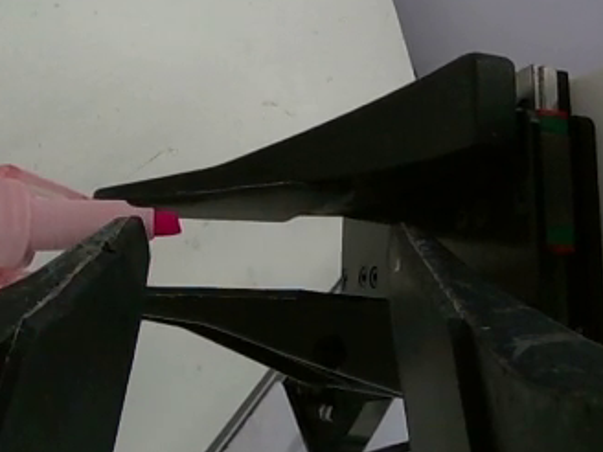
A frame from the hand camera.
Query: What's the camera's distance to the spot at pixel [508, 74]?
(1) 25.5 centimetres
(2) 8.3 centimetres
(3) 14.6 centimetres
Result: 3
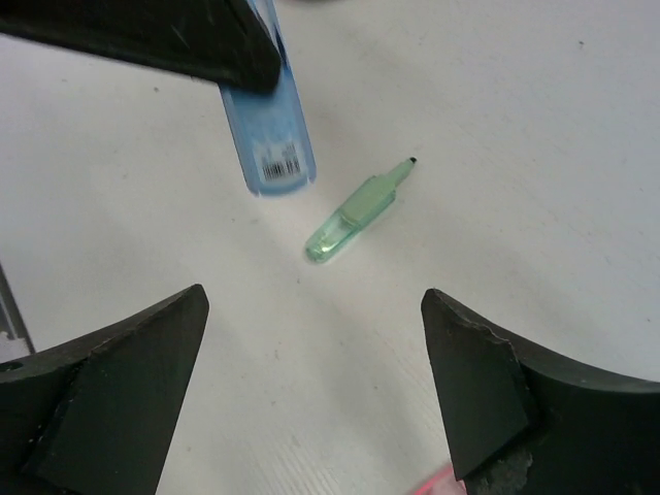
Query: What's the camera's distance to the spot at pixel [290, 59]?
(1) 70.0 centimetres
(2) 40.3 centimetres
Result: 2
